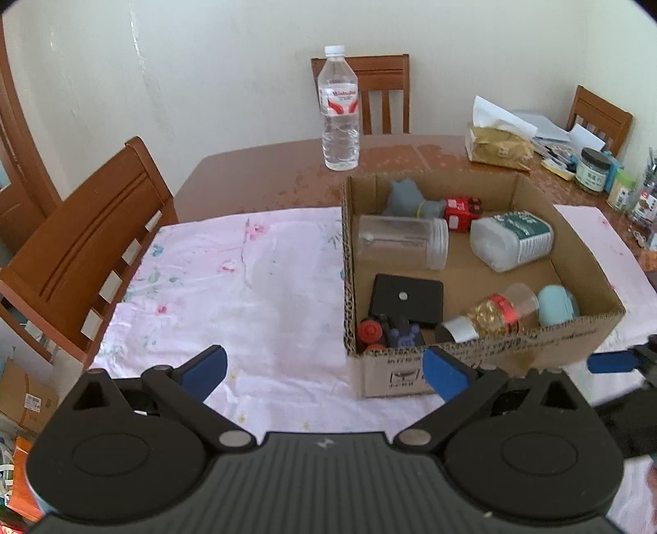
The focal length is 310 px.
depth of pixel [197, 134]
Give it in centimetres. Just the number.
120

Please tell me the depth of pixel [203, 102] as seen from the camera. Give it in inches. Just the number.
43

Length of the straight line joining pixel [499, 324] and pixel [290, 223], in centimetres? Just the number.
29

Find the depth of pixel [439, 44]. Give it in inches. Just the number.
36

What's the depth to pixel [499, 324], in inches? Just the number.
8

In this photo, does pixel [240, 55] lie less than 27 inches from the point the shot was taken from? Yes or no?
No

